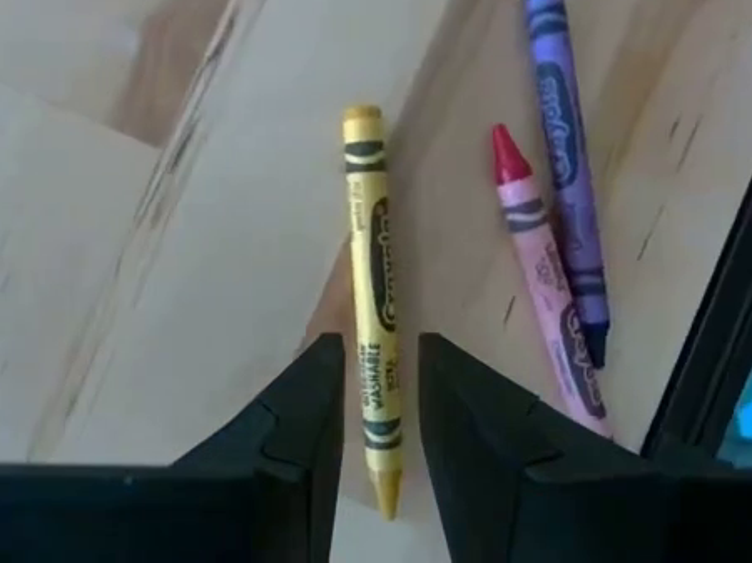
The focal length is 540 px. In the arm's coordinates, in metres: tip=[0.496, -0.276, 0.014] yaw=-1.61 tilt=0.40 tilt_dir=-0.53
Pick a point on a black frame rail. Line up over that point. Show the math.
Black frame rail: pixel (751, 246)
Going straight down, the gripper lands at: (379, 357)
Error right in the picture ≈ 0.105 m
Error up in the picture ≈ 0.025 m
Picture right, in the arm's axes = (cos(yaw), sin(yaw)) = (cos(-1.61), sin(-1.61)) = (-0.039, -0.999)
Picture up, in the arm's axes = (-sin(yaw), cos(yaw)) = (0.999, -0.039)
Move = error right × picture right + error up × picture up = 0.105 × (-0.039, -0.999) + 0.025 × (0.999, -0.039) = (0.021, -0.106) m
Target = tip + move = (0.496, -0.276) + (0.021, -0.106) = (0.517, -0.382) m
Length of the move = √(0.021² + (-0.106)²) = 0.108 m
Lined up to begin with (within 0.02 m)? 0.108 ≥ 0.02, so no
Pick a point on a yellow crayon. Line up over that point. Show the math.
Yellow crayon: pixel (370, 279)
Going straight down, the gripper lands at: (379, 357)
Error right in the picture ≈ -0.002 m
Error up in the picture ≈ 0.017 m
Picture right, in the arm's axes = (cos(yaw), sin(yaw)) = (cos(-1.61), sin(-1.61)) = (-0.039, -0.999)
Picture up, in the arm's axes = (-sin(yaw), cos(yaw)) = (0.999, -0.039)
Move = error right × picture right + error up × picture up = -0.002 × (-0.039, -0.999) + 0.017 × (0.999, -0.039) = (0.017, 0.001) m
Target = tip + move = (0.496, -0.276) + (0.017, 0.001) = (0.513, -0.275) m
Length of the move = √(0.017² + 0.001²) = 0.017 m
Lined up to begin with (within 0.02 m)? 0.017 < 0.02, so yes
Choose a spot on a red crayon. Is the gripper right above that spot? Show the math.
Red crayon: pixel (533, 253)
Going straight down, the gripper lands at: (379, 357)
Error right in the picture ≈ 0.039 m
Error up in the picture ≈ 0.023 m
Picture right, in the arm's axes = (cos(yaw), sin(yaw)) = (cos(-1.61), sin(-1.61)) = (-0.039, -0.999)
Picture up, in the arm's axes = (-sin(yaw), cos(yaw)) = (0.999, -0.039)
Move = error right × picture right + error up × picture up = 0.039 × (-0.039, -0.999) + 0.023 × (0.999, -0.039) = (0.021, -0.040) m
Target = tip + move = (0.496, -0.276) + (0.021, -0.040) = (0.517, -0.316) m
Length of the move = √(0.021² + (-0.040)²) = 0.045 m
Lined up (within 0.02 m)? 0.045 ≥ 0.02, so no
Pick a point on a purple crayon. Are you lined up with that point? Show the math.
Purple crayon: pixel (565, 147)
Going straight down, the gripper lands at: (379, 357)
Error right in the picture ≈ 0.046 m
Error up in the picture ≈ 0.047 m
Picture right, in the arm's axes = (cos(yaw), sin(yaw)) = (cos(-1.61), sin(-1.61)) = (-0.039, -0.999)
Picture up, in the arm's axes = (-sin(yaw), cos(yaw)) = (0.999, -0.039)
Move = error right × picture right + error up × picture up = 0.046 × (-0.039, -0.999) + 0.047 × (0.999, -0.039) = (0.045, -0.048) m
Target = tip + move = (0.496, -0.276) + (0.045, -0.048) = (0.541, -0.324) m
Length of the move = √(0.045² + (-0.048)²) = 0.066 m
Lined up (within 0.02 m)? 0.066 ≥ 0.02, so no
